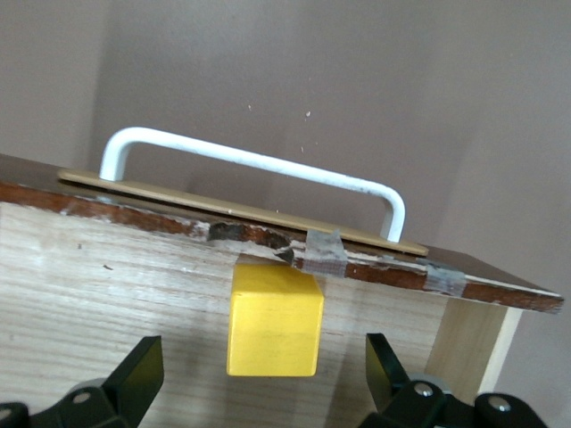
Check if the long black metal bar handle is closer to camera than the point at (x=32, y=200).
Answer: Not in view
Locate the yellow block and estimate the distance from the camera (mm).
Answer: (x=274, y=318), 177 mm
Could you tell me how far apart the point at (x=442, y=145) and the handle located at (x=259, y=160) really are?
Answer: 237 mm
